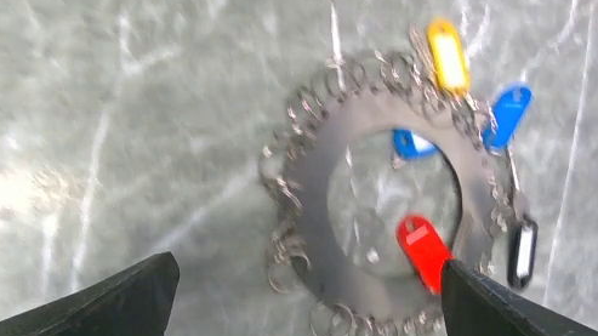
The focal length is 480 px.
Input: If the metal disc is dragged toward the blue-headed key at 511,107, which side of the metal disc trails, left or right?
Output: Left.
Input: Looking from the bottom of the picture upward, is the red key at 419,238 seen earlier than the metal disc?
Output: Yes.
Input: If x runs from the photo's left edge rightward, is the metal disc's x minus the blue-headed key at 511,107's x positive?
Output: No.
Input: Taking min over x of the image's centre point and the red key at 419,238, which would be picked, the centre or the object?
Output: The centre.
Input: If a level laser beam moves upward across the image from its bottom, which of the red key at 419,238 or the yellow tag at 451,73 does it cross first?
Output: The red key.
